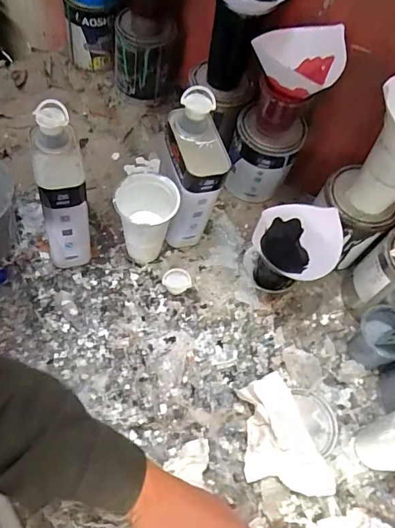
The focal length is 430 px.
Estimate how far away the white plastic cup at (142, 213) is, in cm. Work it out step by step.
Edge pixels: (146, 172), (146, 264)
Actual size ≈ 13.2 cm
Size in pixels = 264 − 172 = 92 px
Depth = focal length × actual size ÷ size in pixels = 430 × 13.2 ÷ 92 = 61.7 cm
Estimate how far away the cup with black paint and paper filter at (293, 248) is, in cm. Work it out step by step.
Edge pixels: (245, 252), (342, 252)
Actual size ≈ 14.1 cm
Size in pixels = 342 − 245 = 97 px
Depth = focal length × actual size ÷ size in pixels = 430 × 14.1 ÷ 97 = 62.5 cm
